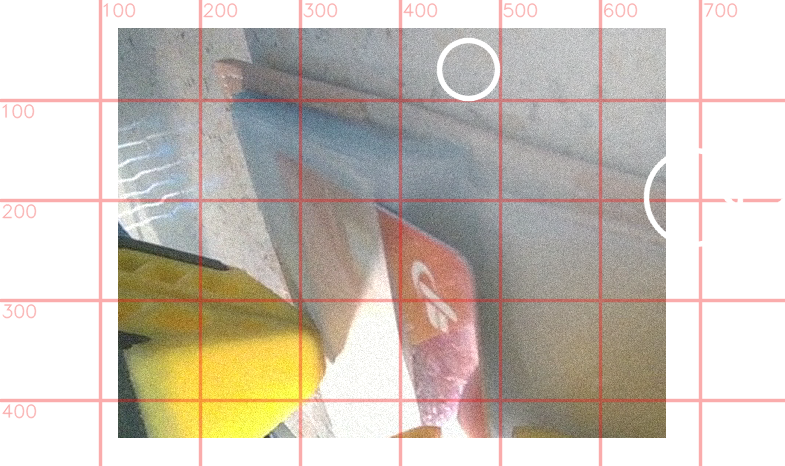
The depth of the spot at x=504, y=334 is 8.5 cm.
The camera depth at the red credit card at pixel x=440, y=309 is 8.2 cm.
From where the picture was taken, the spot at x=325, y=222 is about 10.3 cm away.
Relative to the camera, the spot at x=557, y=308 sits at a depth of 7.4 cm.
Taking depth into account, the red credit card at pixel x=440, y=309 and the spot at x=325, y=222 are 3.1 cm apart.
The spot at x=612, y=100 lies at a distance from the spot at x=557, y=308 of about 2.9 cm.
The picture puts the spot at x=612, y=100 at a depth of 5.8 cm.
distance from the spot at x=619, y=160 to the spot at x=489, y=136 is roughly 2.0 cm
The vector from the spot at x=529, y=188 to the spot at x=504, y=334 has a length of 2.5 cm.
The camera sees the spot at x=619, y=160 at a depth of 6.1 cm.
